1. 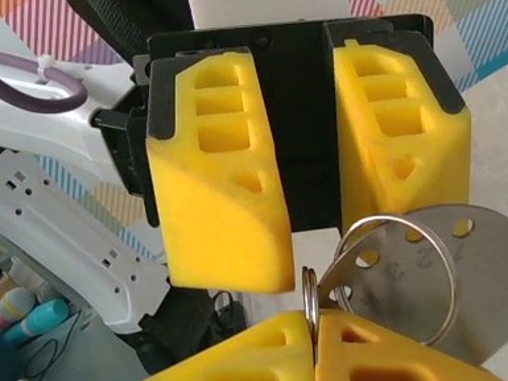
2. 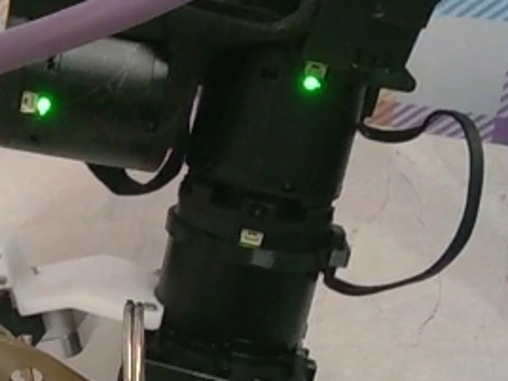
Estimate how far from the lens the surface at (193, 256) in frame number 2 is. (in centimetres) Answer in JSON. {"value_cm": 25}
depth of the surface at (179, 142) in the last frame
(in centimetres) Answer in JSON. {"value_cm": 24}
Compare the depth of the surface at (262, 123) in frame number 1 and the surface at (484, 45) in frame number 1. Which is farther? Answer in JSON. {"value": "surface at (484, 45) in frame number 1"}
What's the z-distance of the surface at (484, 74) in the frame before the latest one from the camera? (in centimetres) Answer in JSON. {"value_cm": 78}
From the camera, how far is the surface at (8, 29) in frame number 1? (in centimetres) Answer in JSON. {"value_cm": 70}
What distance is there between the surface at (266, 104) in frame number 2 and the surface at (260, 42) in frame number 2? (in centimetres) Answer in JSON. {"value_cm": 2}
